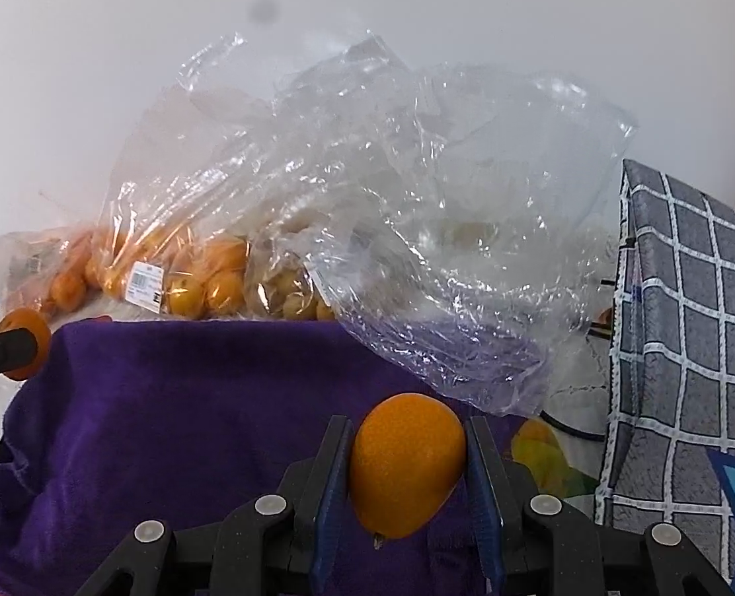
How far does the camera sit from the spot at pixel column 217, row 70? [cm] A rough figure will do. Say it as you would aloud. Twenty-one centimetres.
Estimate the distance between the camera and the spot at pixel column 702, row 499. [cm] A rough figure will do. Say it as you would aloud. Fourteen centimetres.
Depth of the spot at pixel column 99, row 491 from the viewer? [cm] A rough figure will do. Say it as you would aloud. Nineteen centimetres.
Between the spot at pixel column 99, row 491 and the spot at pixel column 135, row 507, how far is it? [cm] A rough figure will do. Say it as you would aloud. Three centimetres.
how far is the spot at pixel column 63, row 398 from the spot at pixel column 702, row 499 in real life
[cm] A rough figure will do. Say it as you would aloud. Forty-three centimetres.
